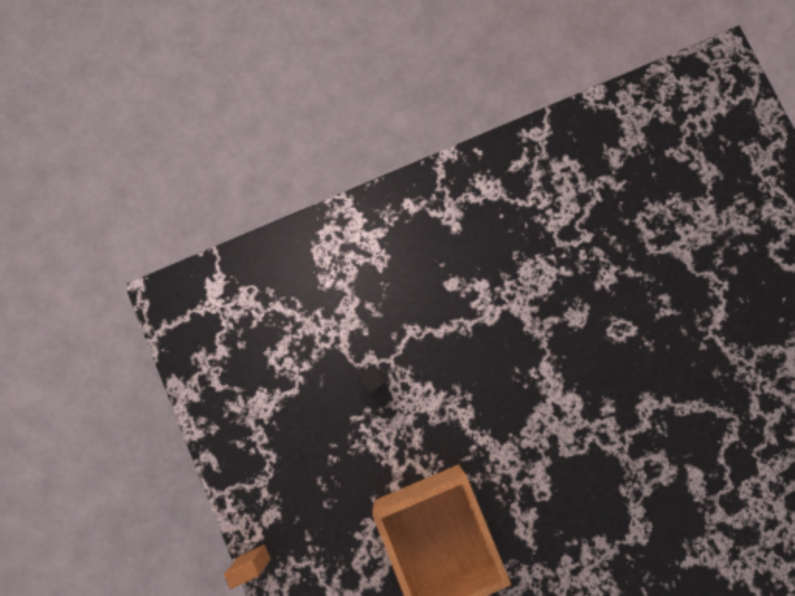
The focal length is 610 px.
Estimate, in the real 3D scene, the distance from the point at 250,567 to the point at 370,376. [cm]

25.1

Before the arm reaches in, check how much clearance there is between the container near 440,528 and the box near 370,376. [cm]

12.4

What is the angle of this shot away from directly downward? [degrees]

7

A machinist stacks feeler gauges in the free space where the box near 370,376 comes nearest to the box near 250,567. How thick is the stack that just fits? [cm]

22.6

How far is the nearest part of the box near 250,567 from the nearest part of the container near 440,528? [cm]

14.3

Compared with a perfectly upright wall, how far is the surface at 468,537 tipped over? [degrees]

90

